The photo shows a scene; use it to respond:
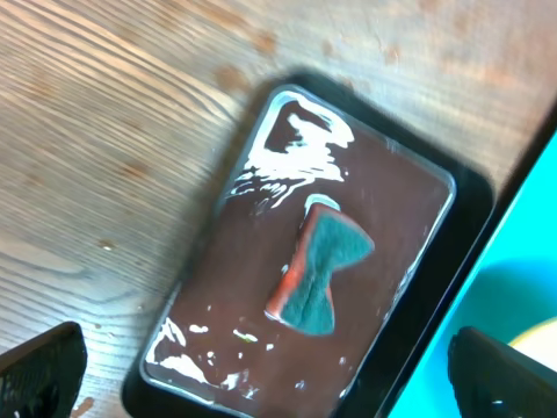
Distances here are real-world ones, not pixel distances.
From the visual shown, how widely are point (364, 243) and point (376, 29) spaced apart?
0.16m

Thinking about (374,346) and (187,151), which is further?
(374,346)

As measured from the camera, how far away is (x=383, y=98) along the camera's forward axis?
29.7cm

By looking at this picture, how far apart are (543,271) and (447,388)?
138mm

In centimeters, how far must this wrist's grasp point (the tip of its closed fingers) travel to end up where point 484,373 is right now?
5.0

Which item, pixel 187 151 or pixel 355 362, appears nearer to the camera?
pixel 187 151

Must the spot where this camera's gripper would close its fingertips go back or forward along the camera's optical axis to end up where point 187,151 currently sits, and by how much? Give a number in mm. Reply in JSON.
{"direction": "forward", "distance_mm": 182}

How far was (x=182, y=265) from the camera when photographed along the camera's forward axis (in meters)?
0.29

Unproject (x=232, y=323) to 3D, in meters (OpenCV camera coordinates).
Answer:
(-0.037, 0.092, 0.301)

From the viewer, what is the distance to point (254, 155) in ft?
0.93

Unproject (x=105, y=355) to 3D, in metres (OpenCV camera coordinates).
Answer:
(-0.136, 0.115, 0.290)

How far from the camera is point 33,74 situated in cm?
25.1

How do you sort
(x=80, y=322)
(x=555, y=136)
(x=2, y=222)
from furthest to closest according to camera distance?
1. (x=555, y=136)
2. (x=80, y=322)
3. (x=2, y=222)

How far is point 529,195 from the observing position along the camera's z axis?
32.9cm

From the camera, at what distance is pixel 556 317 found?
35.5cm

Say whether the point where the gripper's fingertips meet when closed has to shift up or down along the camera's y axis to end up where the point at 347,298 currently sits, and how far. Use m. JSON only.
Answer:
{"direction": "down", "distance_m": 0.041}

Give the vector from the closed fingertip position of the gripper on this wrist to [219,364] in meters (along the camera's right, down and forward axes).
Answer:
(-0.044, 0.092, 0.209)

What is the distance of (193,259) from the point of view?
28.7 cm

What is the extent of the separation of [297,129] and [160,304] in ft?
0.56

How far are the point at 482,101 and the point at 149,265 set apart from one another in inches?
11.75

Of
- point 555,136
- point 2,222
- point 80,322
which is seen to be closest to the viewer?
point 2,222

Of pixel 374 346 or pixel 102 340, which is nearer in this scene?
pixel 102 340

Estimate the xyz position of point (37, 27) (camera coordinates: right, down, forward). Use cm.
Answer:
(-16.3, -12.3, 24.8)

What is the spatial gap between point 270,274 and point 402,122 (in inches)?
6.30

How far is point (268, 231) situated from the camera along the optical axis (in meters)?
0.29

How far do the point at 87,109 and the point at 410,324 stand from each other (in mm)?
295

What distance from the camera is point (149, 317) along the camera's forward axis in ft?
0.96
